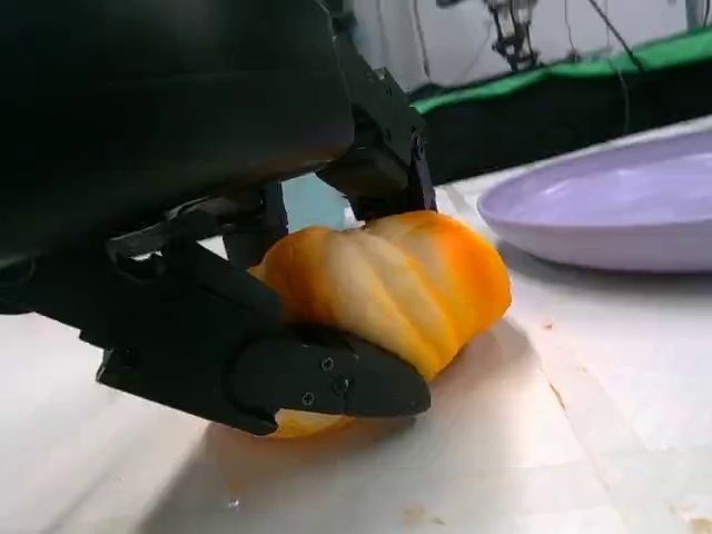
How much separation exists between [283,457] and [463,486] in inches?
2.14

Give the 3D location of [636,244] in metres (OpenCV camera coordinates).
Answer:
(0.097, -0.009, 0.154)

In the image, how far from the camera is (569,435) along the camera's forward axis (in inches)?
4.16

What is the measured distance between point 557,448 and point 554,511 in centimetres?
1.8

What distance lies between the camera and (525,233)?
19.4 centimetres

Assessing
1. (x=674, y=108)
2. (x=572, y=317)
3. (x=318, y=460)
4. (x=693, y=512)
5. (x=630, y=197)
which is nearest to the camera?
(x=693, y=512)

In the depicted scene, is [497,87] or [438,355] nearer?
[438,355]

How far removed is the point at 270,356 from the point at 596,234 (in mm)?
131

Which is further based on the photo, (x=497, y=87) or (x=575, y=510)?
(x=497, y=87)

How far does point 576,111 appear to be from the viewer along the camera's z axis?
753 mm

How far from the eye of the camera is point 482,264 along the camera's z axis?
0.135 meters

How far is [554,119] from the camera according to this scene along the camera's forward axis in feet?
2.510

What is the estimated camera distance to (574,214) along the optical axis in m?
0.257

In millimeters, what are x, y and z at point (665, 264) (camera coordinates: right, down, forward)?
(109, -2, 155)

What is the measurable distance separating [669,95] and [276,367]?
0.881 metres

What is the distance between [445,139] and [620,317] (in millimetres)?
732

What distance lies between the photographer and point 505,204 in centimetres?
26.0

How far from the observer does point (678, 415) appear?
0.335 ft

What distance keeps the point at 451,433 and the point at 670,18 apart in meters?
2.048

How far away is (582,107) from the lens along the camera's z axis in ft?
2.457

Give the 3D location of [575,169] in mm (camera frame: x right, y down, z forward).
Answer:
(145, -68, 296)

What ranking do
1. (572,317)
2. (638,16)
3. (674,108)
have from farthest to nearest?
(638,16), (674,108), (572,317)

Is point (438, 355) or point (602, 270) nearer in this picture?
point (438, 355)
